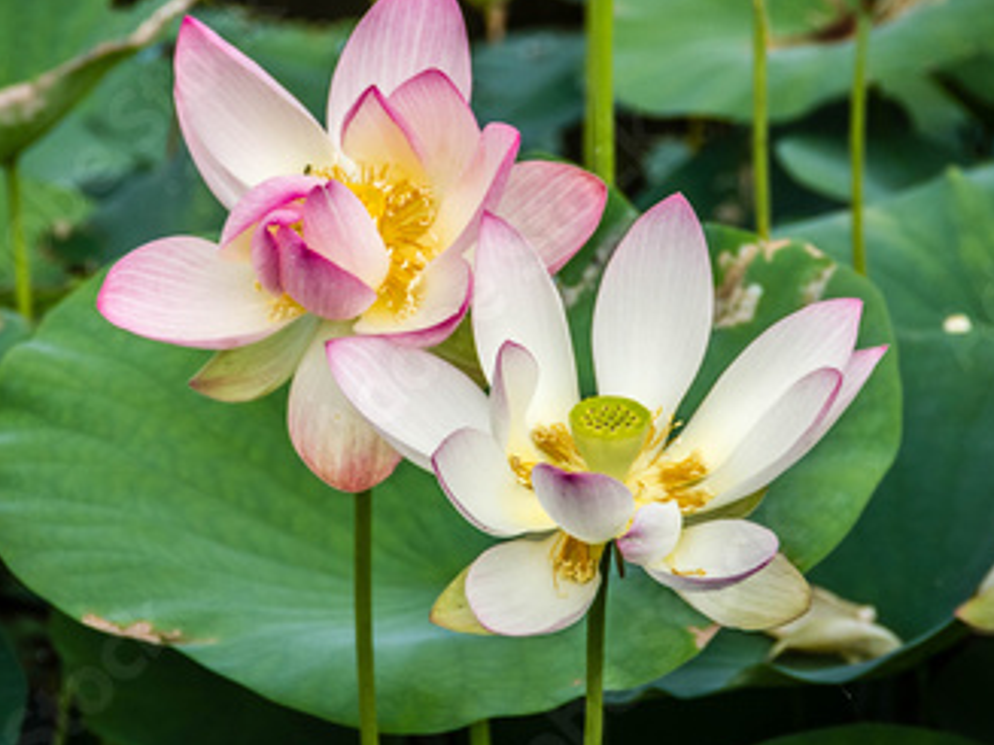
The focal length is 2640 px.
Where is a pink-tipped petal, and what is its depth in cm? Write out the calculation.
Location: (655, 311)
Edges: (642, 402), (673, 196)
Apparent span = √((673 − 642)² + (402 − 196)²) = 208 px
True span ≈ 8.5 cm
Depth = focal length × true span ÷ apparent span = 2640 × 8.5 ÷ 208 = 107.9 cm
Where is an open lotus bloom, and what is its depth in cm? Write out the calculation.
Location: (615, 433)
Edges: (354, 402), (822, 433)
Apparent span = √((822 − 354)² + (433 − 402)²) = 469 px
True span ≈ 18.5 cm
Depth = focal length × true span ÷ apparent span = 2640 × 18.5 ÷ 469 = 104.1 cm
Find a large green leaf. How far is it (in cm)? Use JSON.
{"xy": [281, 533], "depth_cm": 131.1}
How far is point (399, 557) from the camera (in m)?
1.324
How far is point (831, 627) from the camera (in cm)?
129.4
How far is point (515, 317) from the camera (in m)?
1.053
